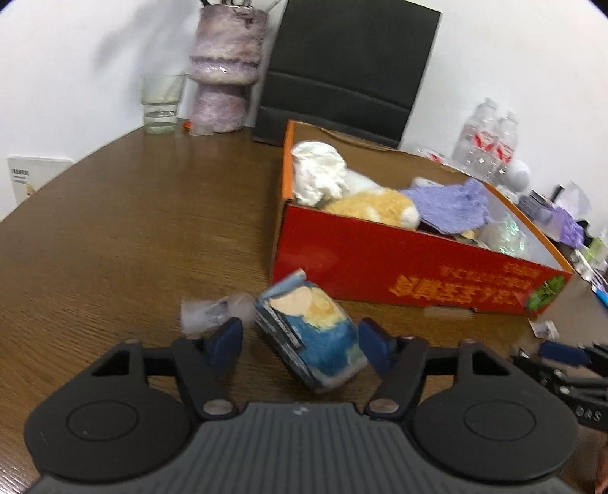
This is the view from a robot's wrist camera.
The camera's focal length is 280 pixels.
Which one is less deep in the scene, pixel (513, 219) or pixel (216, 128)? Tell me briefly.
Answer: Pretty sure it's pixel (513, 219).
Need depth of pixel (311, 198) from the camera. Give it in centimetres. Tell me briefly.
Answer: Estimated at 22.4 cm.
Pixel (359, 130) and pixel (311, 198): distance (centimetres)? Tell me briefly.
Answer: My estimate is 29.7 cm.
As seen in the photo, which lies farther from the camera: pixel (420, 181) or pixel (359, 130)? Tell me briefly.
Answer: That would be pixel (359, 130).
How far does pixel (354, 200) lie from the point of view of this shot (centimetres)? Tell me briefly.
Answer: Maybe 22.2 cm.
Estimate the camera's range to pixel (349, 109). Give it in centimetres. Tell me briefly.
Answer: 42.9 cm.
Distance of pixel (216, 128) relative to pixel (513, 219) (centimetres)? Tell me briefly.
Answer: 50.9 cm or so.
